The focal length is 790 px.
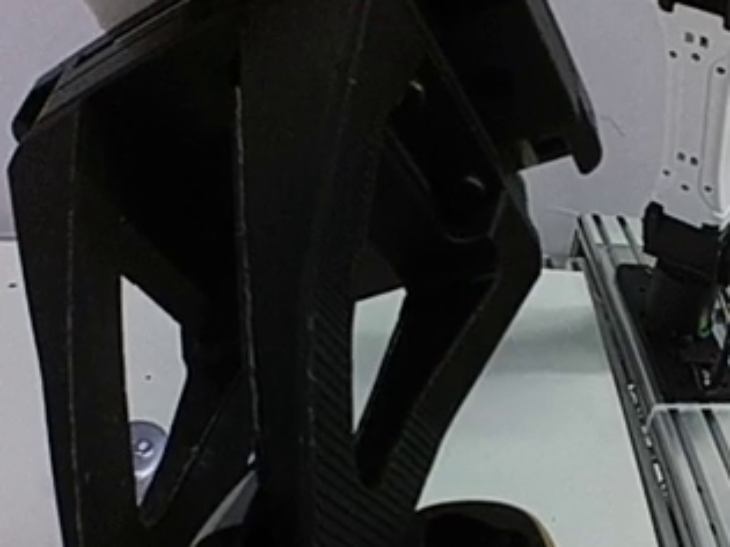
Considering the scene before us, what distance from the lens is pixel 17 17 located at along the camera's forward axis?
729 mm

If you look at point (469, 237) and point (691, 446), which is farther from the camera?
point (691, 446)

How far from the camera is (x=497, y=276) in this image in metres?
0.123

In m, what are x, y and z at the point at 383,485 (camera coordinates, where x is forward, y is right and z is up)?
(0.093, 0.002, -0.026)

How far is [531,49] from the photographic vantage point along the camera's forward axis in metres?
0.127

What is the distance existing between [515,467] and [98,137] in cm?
47.7

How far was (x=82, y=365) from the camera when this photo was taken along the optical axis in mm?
107

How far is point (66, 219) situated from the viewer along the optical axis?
0.115m

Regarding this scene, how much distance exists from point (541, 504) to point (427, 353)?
44.5 cm

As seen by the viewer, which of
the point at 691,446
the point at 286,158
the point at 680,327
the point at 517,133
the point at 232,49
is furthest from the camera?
the point at 680,327

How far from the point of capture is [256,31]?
0.341 feet

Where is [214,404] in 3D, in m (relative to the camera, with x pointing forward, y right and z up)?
(0.136, -0.027, -0.023)

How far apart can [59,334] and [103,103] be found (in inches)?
1.60

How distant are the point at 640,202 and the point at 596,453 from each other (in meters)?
0.363

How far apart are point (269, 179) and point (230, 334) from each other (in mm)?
59

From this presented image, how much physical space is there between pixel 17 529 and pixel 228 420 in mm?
441

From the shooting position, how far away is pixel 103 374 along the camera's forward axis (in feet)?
0.362

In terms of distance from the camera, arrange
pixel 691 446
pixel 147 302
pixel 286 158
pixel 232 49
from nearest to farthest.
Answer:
pixel 286 158, pixel 232 49, pixel 691 446, pixel 147 302

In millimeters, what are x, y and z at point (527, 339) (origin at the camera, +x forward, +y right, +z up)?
(684, 143, -58)

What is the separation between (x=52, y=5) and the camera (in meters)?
0.724

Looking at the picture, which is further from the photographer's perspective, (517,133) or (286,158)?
(517,133)

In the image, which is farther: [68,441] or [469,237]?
[469,237]

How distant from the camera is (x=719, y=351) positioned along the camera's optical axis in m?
0.623
